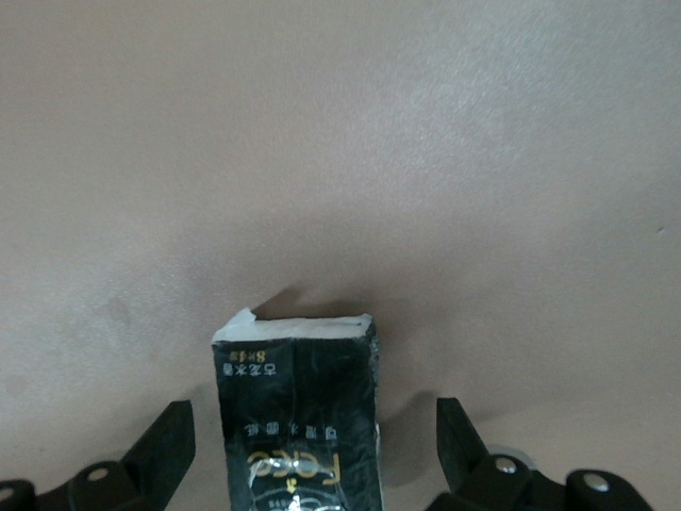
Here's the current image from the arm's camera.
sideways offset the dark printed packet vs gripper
left 5 millimetres
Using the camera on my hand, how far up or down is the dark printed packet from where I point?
up 24 millimetres
